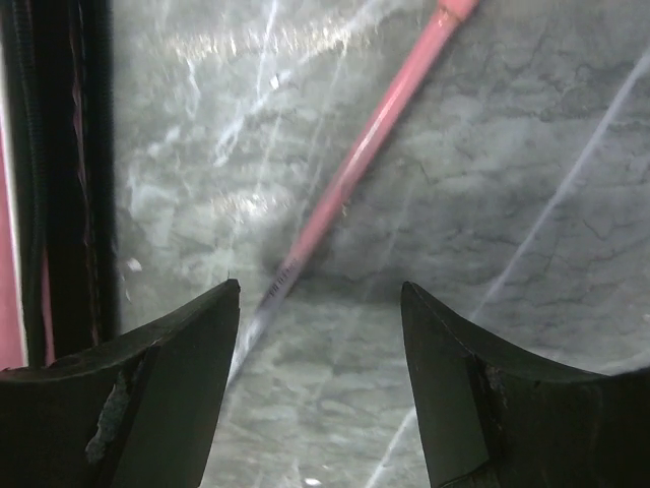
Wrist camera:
<question>What's the depth to the point at (213, 348), in m? Answer in JSON.</question>
<answer>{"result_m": 0.119}</answer>
<question>Which is the closer of the two, the point at (434, 321) or the point at (406, 279)? Answer in JSON.</question>
<answer>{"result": "point at (434, 321)"}</answer>
<question>What depth does the camera see the point at (196, 408) at, in m? Answer in JSON.</question>
<answer>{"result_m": 0.105}</answer>
<question>Between the point at (267, 198) and the point at (434, 321), how far is it, in m? Answer in JSON.</question>
<answer>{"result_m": 0.078}</answer>
<question>Estimate, in the real 3D scene, the distance from the point at (378, 145) to the point at (196, 408). (Unit: m) Answer in JSON.</question>
<answer>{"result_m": 0.096}</answer>
